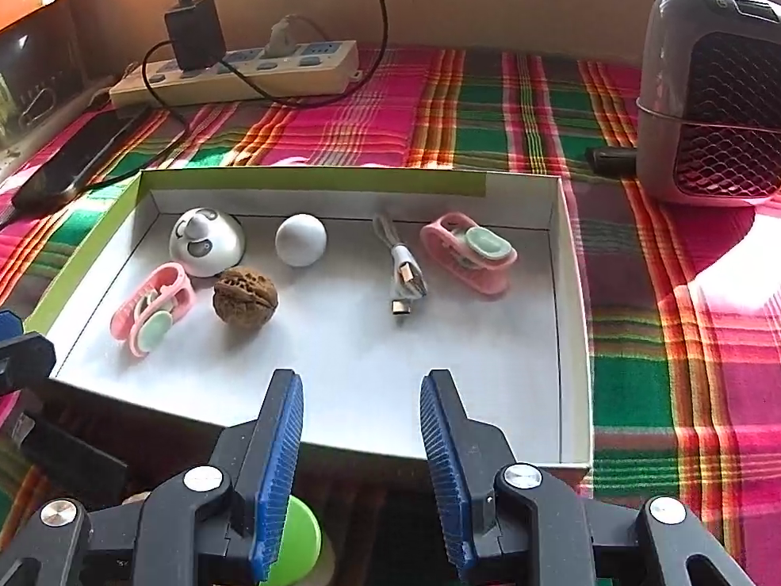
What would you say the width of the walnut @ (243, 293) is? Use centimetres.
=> The walnut @ (243, 293): about 3.0 cm.
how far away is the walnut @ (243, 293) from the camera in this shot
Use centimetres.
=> Depth: 20.9 cm.
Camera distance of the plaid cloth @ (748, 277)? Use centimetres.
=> Roughly 20.6 cm.
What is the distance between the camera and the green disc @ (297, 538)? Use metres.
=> That's 0.126 m.
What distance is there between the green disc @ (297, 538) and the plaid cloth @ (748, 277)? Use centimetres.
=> It comes to 25.9 cm.
